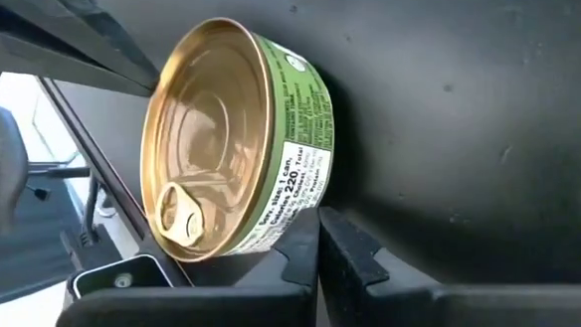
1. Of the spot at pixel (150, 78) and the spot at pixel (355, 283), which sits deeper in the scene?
the spot at pixel (150, 78)
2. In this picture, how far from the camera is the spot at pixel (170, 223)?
4.9 inches
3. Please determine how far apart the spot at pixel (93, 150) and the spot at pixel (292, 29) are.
7.8 inches
